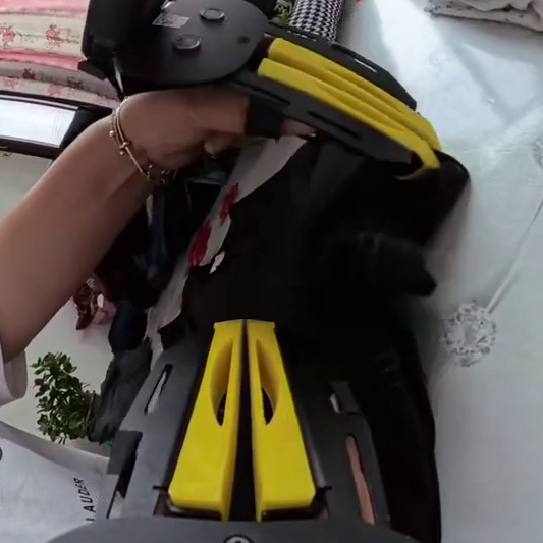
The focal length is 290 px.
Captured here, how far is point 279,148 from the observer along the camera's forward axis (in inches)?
18.47

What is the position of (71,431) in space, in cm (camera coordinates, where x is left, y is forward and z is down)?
(91.6, 95.9, 70.7)

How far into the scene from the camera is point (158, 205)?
0.703 meters

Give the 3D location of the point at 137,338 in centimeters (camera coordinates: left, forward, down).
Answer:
(61.4, 118.4, 29.3)

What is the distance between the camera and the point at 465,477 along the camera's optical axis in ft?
0.350

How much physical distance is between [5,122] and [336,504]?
2725 millimetres

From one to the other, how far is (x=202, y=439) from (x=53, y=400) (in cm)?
151.5

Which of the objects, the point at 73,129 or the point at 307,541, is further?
the point at 73,129

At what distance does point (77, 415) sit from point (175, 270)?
0.866m

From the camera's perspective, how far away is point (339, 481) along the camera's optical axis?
0.056m

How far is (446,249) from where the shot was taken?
0.568ft

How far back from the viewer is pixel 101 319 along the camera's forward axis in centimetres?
167.2

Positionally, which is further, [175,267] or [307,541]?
[175,267]

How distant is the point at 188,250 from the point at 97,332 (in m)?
1.344

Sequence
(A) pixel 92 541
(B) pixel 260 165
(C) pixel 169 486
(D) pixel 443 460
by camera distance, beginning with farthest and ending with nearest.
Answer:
(B) pixel 260 165 > (D) pixel 443 460 > (C) pixel 169 486 > (A) pixel 92 541

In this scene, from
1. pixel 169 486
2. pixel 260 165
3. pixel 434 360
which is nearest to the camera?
pixel 169 486

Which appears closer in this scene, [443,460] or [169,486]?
[169,486]

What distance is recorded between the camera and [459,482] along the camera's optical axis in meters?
0.107

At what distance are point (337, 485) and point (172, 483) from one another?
4.0cm

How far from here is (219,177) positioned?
0.682 m

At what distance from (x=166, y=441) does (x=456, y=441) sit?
151mm

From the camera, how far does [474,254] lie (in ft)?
0.510

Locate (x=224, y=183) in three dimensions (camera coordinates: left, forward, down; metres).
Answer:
(0.110, 0.697, -0.219)
